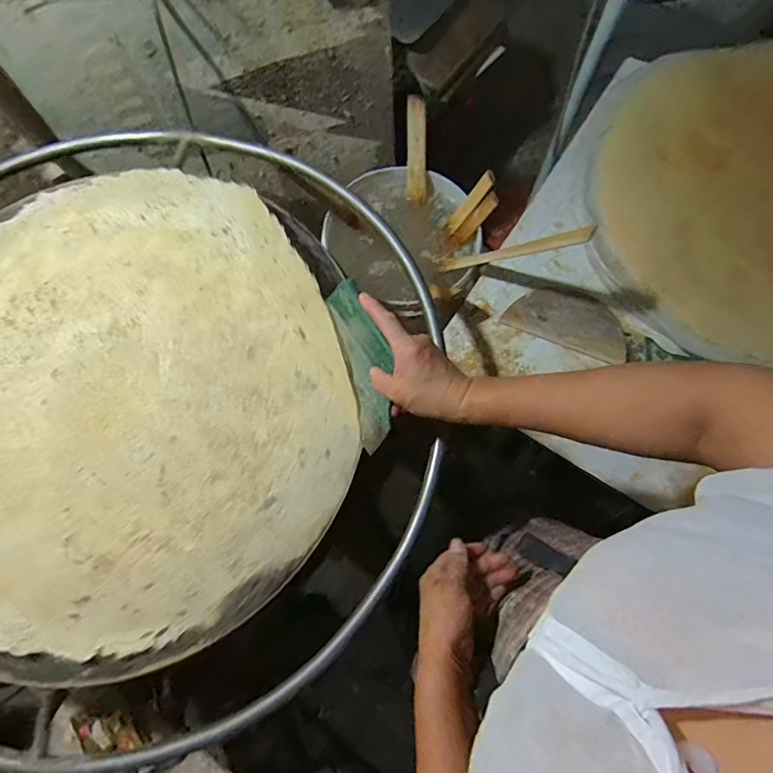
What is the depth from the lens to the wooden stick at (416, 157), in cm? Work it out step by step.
Edge pixels: (417, 96), (416, 205)
True span across the line of sight ~ 20.0 cm
Apparent span = sqrt((417 - 416)**2 + (205 - 96)**2) = 109 px
Focal length ~ 470 px
Depth = focal length * true span / apparent span = 470 * 20.0 / 109 = 86.2 cm
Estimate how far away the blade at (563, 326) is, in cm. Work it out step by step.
Edge pixels: (501, 314), (627, 360)
True span across the line of sight ~ 22.7 cm
Apparent span = sqrt((627 - 501)**2 + (360 - 314)**2) = 134 px
Depth = focal length * true span / apparent span = 470 * 22.7 / 134 = 79.6 cm
